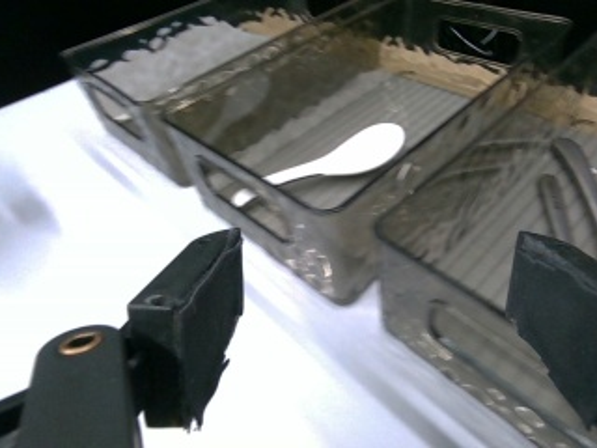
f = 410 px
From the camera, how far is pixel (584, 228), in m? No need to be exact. Around 0.23 m.
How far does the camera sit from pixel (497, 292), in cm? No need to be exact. Around 22 cm.
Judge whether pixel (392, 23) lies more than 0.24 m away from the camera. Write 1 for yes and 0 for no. 1
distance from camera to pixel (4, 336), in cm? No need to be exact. Around 26 cm.
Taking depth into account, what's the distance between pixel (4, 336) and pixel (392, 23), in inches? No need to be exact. Around 16 in.
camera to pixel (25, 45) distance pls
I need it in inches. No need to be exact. Around 22 in.
